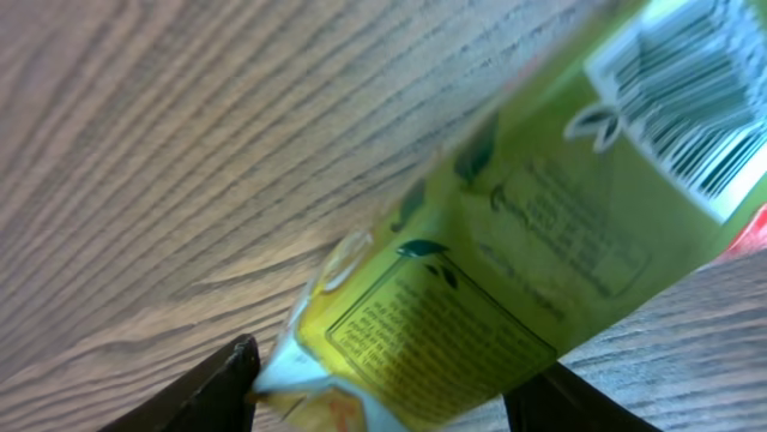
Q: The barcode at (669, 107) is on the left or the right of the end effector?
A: right
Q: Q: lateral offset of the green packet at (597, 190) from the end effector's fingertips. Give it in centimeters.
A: right 3.3
